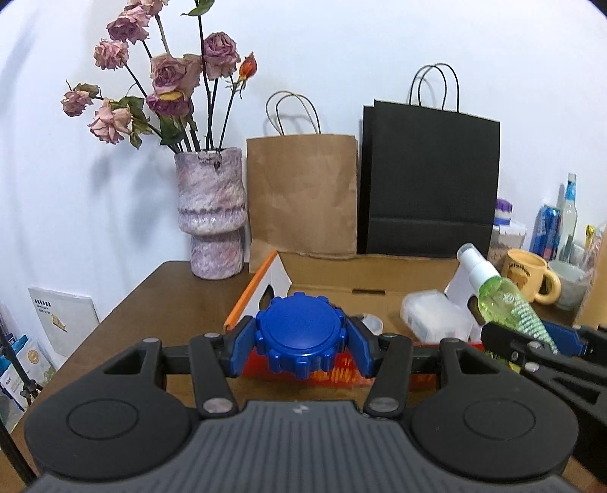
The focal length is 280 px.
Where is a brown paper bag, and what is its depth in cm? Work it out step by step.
Position in the image: (300, 178)
Edge pixels: (247, 181), (356, 181)
Apparent size = 356 - 247 = 109 px
Physical size ≈ 20.5 cm
Depth = focal length × physical size / apparent size = 280 × 20.5 / 109 = 52.7 cm
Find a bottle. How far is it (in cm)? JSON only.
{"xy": [502, 305], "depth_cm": 14.3}
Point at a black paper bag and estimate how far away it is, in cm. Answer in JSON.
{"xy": [428, 163], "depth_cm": 42.9}
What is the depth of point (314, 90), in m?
0.491
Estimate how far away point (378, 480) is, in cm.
3.6
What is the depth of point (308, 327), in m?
0.145
